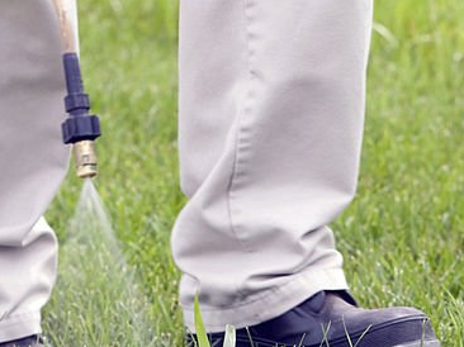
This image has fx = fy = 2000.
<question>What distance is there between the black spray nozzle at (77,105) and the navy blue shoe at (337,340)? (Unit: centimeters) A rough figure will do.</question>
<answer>42</answer>
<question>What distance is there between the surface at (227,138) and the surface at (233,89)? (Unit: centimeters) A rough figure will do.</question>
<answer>6</answer>
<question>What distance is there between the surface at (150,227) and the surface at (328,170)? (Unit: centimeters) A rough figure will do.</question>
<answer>66</answer>
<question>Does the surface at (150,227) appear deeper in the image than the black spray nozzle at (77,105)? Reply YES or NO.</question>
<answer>YES</answer>
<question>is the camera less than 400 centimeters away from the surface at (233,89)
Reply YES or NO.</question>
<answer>YES</answer>
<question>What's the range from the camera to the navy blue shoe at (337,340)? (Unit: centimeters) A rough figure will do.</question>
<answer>233</answer>
